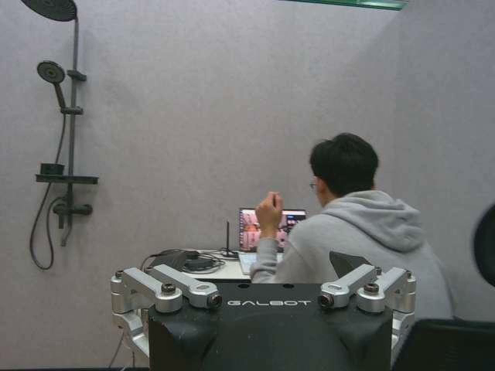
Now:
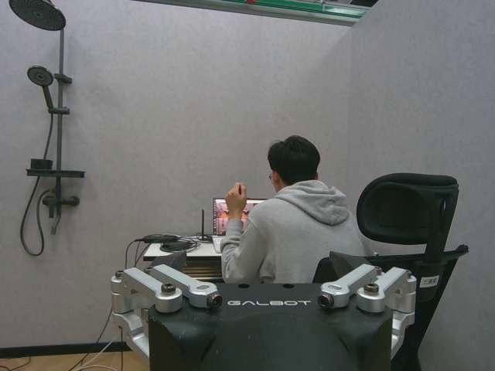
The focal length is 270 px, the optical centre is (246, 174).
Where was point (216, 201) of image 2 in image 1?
[244, 212]
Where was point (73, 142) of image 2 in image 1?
[86, 145]
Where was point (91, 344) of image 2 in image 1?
[103, 368]
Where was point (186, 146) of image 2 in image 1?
[210, 149]
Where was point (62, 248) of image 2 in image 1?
[73, 262]
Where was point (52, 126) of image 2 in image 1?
[64, 127]
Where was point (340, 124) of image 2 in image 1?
[386, 124]
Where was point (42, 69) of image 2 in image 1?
[52, 64]
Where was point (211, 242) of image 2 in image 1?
[237, 259]
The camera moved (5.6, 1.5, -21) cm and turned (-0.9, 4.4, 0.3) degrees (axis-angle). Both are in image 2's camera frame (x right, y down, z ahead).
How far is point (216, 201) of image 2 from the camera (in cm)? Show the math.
Same point in image 1: (244, 212)
Lens distortion: small
Without the rotation = (244, 212) rotated by (0.9, -4.4, -0.3) degrees = (223, 208)
Disparity in x = 223 − 216 = 7 px, too small to triangulate
Depth ≈ 153.3 cm
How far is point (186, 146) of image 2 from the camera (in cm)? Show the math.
Same point in image 1: (210, 149)
Lens distortion: small
Without the rotation = (210, 149) rotated by (0.9, -4.4, -0.3) degrees = (188, 145)
Disparity in x = 188 − 186 = 2 px, too small to triangulate
Depth ≈ 165.8 cm
